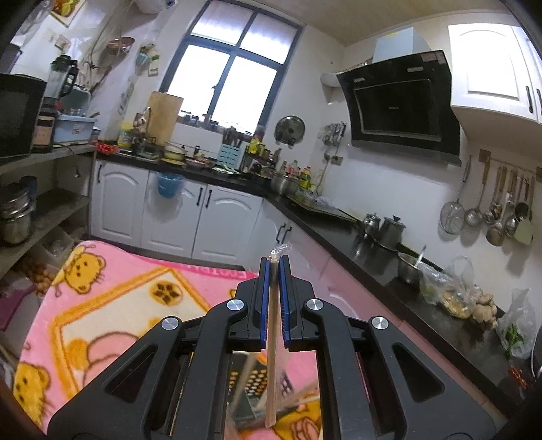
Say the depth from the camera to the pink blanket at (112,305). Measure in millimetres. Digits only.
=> 338
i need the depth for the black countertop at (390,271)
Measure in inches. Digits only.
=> 25.5
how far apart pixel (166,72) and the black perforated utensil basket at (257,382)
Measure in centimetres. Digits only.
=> 218.7
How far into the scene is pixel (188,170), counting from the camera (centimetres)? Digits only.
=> 128.2
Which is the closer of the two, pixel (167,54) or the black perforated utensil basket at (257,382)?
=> black perforated utensil basket at (257,382)
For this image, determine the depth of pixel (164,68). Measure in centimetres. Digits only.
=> 136.5
